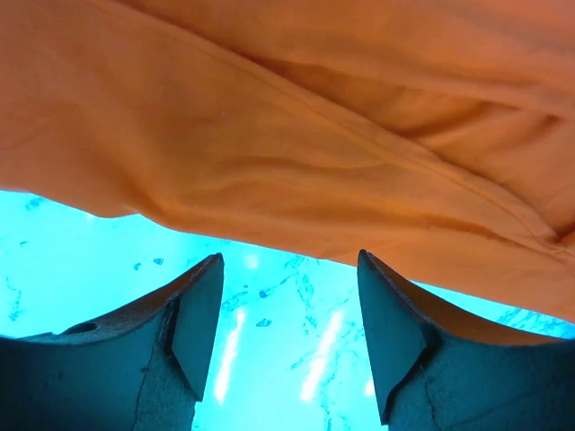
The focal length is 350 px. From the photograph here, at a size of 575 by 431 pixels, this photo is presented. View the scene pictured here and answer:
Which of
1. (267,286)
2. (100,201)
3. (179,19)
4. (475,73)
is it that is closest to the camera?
(179,19)

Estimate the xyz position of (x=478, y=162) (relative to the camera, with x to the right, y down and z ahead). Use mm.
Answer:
(120, -35, 225)

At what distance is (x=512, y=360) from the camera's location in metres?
0.045

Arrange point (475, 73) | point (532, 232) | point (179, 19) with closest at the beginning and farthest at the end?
point (179, 19) < point (475, 73) < point (532, 232)

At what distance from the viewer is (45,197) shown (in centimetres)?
16.6

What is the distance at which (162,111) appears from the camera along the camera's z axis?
0.536ft

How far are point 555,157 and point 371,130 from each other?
0.152m

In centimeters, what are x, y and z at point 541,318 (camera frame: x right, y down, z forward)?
(24.0, 9.8, 33.6)

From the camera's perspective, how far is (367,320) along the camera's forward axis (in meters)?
0.130

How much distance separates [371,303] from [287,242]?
0.098 meters

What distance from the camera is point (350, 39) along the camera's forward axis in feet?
0.558

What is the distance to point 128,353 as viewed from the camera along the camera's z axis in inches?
2.53

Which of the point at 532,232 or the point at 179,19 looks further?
the point at 532,232

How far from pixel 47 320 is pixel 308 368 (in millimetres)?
183

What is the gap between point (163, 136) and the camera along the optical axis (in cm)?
16.6

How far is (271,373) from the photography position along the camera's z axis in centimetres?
26.9

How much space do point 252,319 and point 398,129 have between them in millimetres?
154

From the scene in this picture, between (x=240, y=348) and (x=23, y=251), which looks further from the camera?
(x=240, y=348)

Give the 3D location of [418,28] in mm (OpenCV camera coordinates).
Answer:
(64, -96, 177)

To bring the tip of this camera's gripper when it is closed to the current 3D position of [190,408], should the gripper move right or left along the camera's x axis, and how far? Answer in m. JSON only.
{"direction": "left", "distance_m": 0.029}

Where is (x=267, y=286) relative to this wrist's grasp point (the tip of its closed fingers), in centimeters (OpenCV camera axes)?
(-1.5, 2.7, 8.2)

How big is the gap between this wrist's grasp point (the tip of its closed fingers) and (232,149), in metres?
0.066

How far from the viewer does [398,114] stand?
196 millimetres

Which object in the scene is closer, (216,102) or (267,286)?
(216,102)

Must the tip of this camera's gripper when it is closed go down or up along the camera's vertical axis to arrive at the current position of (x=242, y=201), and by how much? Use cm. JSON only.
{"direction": "up", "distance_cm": 2.7}

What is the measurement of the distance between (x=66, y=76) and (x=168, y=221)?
7.8 centimetres

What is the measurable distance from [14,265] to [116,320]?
0.476ft
